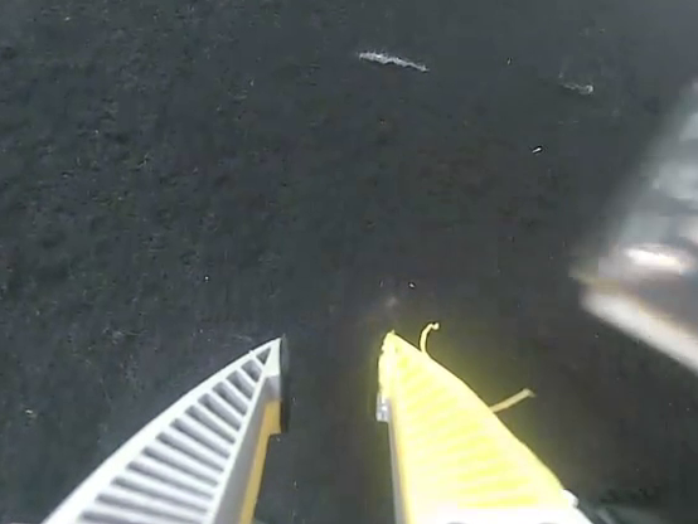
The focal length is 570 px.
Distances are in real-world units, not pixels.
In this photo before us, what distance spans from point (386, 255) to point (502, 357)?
0.182ft

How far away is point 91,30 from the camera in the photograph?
0.782 ft

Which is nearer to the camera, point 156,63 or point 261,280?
point 261,280

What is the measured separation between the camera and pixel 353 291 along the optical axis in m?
0.204

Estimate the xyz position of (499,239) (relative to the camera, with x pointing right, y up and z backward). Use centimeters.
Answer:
(6.0, 0.9, -22.9)

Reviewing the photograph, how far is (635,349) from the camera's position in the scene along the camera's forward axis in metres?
0.216

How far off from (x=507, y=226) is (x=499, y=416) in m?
0.080

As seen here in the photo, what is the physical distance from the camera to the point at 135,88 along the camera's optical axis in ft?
0.750

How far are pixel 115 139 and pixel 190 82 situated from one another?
0.042 meters

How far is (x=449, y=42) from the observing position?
28.5 cm

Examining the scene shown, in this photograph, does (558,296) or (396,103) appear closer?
(558,296)

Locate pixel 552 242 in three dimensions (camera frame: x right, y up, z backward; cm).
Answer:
(8.3, 0.8, -23.5)

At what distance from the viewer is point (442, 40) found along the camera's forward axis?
0.285 m

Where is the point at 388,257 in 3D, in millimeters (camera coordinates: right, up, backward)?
(15, 2, -215)

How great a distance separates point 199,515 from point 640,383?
0.182 meters

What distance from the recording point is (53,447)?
0.524 ft

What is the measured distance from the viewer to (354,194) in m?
0.226

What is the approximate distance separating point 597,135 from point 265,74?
0.156m

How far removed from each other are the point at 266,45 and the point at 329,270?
0.379 feet

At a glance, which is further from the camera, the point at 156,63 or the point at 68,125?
the point at 156,63

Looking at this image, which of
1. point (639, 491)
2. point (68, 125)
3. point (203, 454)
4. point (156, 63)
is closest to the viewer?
point (203, 454)

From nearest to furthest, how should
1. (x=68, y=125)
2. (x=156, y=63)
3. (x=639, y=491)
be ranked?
1. (x=639, y=491)
2. (x=68, y=125)
3. (x=156, y=63)

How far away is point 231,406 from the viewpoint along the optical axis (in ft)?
0.338
